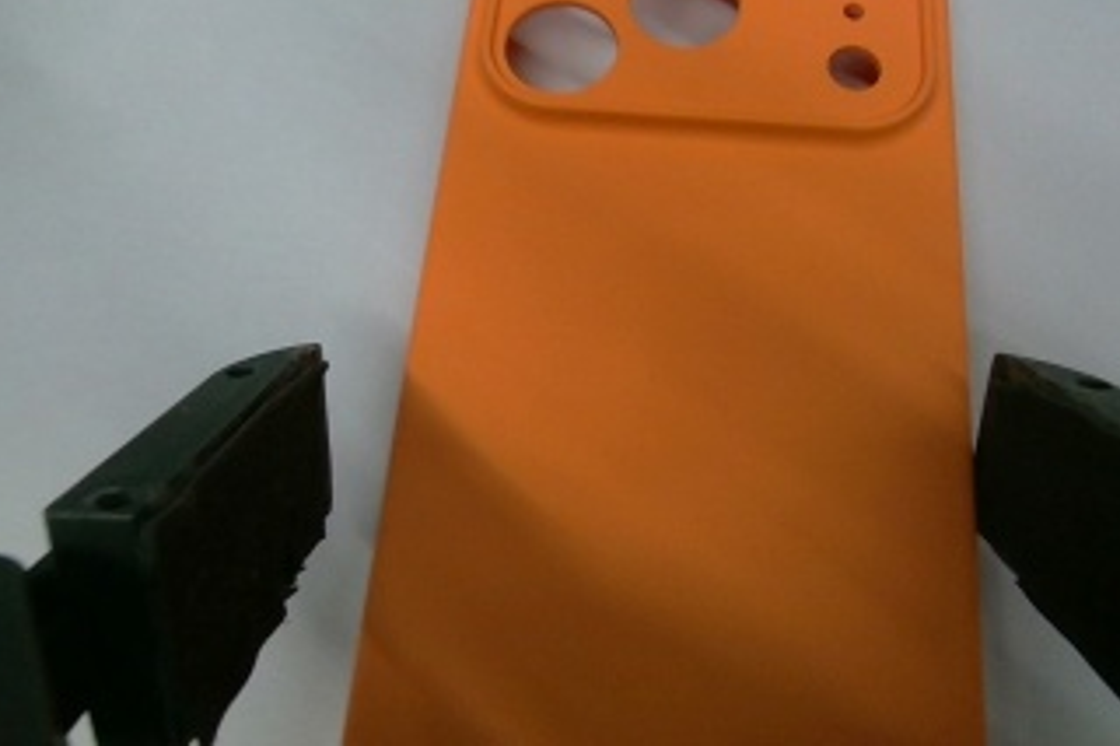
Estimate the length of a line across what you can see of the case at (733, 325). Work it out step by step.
Real size ≈ 6.6 cm
Opposite edges: (414, 325), (964, 325)
Size in the image = 964 - 414 = 550 px
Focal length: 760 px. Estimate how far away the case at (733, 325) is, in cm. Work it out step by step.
Distance = focal length · real size / size in the image = 760 · 6.6 / 550 = 9.1 cm
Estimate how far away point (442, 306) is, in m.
0.094
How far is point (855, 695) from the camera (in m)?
0.079
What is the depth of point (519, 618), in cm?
8.4
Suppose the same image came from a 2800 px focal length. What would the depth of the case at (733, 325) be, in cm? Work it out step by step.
Distance = focal length · real size / size in the image = 2800 · 6.6 / 550 = 33.6 cm
